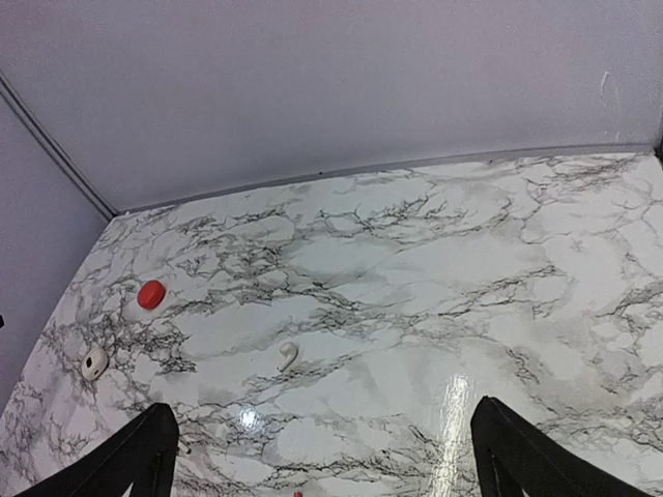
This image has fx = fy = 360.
[request] How far ahead of the fingertips is the small white earbud near x=288, y=349, measured along the gripper's pointing direction (mm)?
[reply] 213 mm
[request] am i left of the small white earbud near x=288, y=349
(Y/N)
[reply] N
